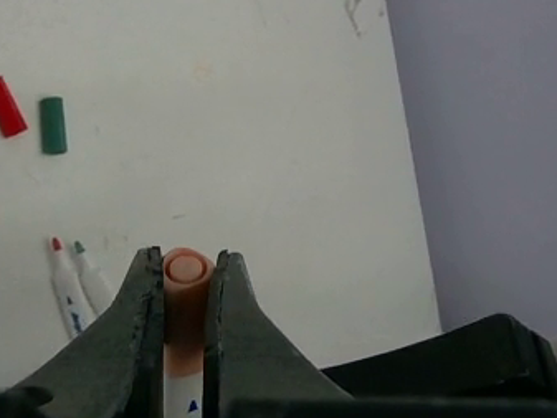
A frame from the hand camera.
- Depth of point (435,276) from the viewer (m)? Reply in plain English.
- The range from the camera to point (435,276) is 0.808 m.
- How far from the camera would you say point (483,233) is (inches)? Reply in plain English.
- The depth of point (483,233) is 30.3 in.
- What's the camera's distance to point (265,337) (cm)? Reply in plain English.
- From the lens, point (265,337) is about 9.4 cm away.
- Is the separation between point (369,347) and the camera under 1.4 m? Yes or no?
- yes
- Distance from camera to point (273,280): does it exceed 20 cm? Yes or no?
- yes
